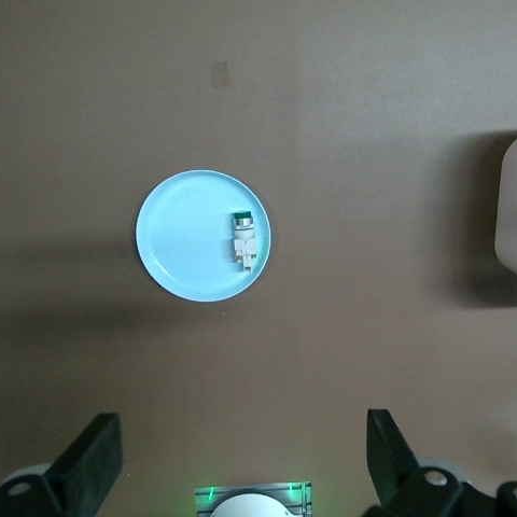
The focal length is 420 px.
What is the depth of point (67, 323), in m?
0.62
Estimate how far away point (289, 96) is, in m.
0.55
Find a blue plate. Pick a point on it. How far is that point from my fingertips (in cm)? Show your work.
Where the fingertips would meet: pixel (246, 420), depth ≈ 16.4 cm
Blue plate: pixel (184, 228), depth ≈ 58.4 cm
Forward = object depth − fingertip depth = 58.4 − 16.4 = 42.0 cm
Right of the fingertips ≈ -11.3 cm
Down from the fingertips ≈ -11.0 cm
Distance = √(forward² + right² + down²) = √(42.0² + (-11.3)² + (-11.0)²) = 44.9 cm
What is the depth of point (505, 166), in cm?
55.6
